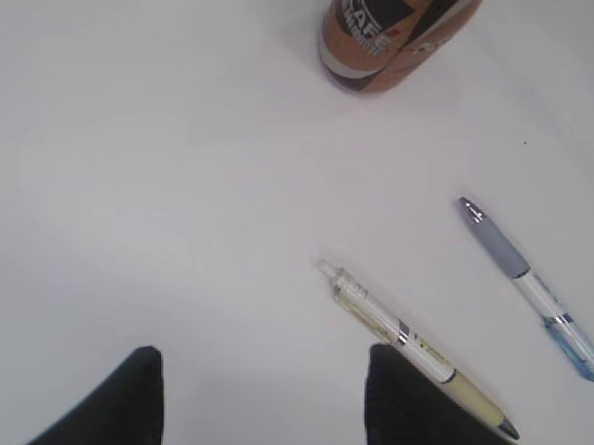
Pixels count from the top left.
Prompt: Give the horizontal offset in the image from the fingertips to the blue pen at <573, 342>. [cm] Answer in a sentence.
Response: Lining my fingers up with the blue pen at <573, 342> takes a sideways move of 17.8 centimetres to the right.

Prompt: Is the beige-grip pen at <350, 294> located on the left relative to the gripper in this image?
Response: Nope

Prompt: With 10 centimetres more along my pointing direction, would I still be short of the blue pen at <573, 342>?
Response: Yep

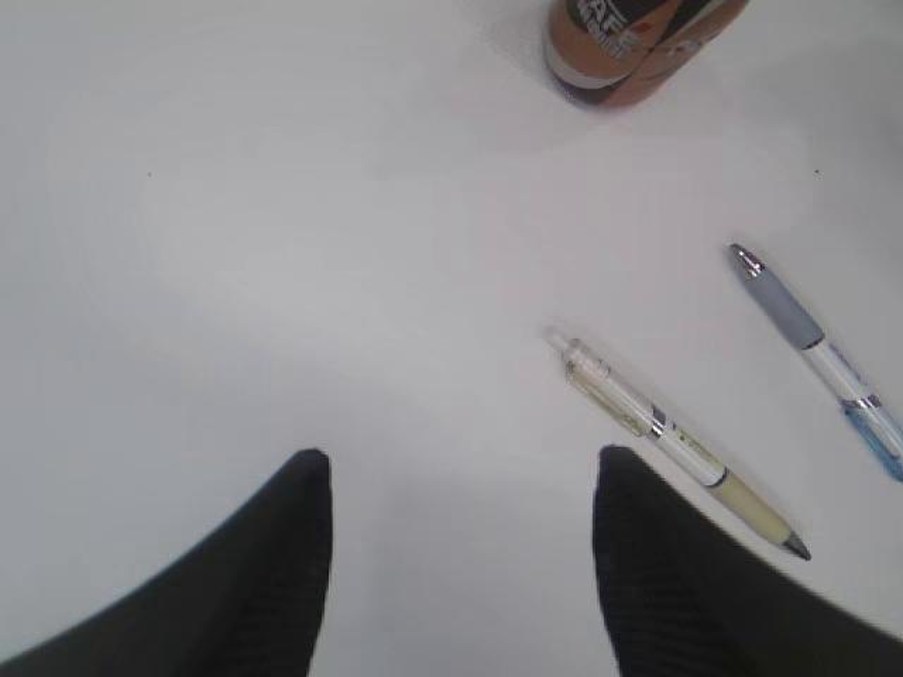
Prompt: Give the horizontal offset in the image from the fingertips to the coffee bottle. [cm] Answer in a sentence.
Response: Lining my fingers up with the coffee bottle takes a sideways move of 5.5 centimetres to the right.

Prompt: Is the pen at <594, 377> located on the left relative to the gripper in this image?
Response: Nope

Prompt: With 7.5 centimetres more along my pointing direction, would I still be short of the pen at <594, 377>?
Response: Yep

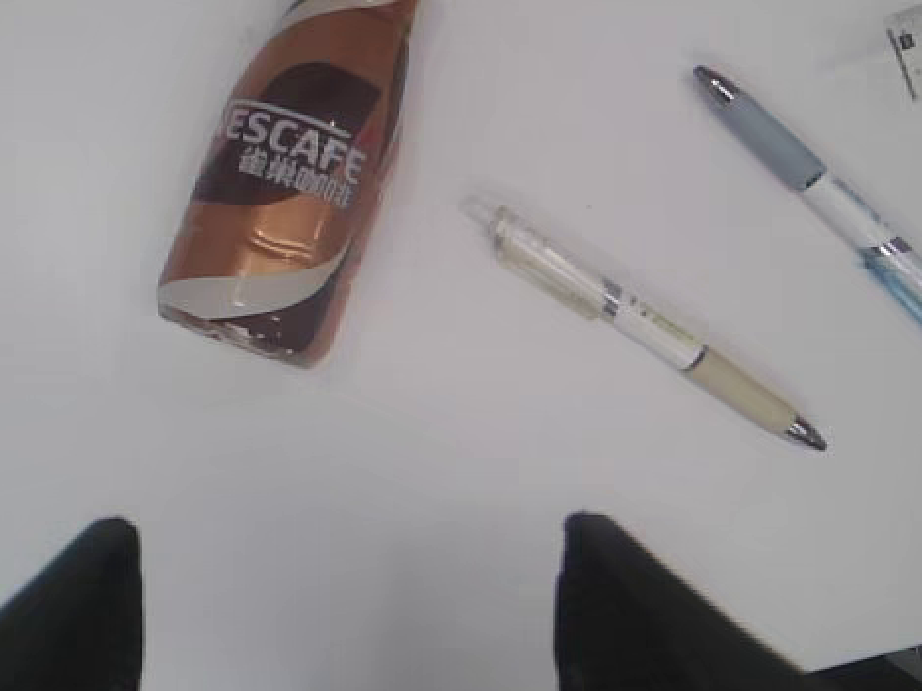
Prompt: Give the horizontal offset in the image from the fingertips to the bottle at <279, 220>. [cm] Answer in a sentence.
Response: Lining my fingers up with the bottle takes a sideways move of 1.9 centimetres to the left.

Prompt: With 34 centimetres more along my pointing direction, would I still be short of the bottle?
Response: Nope

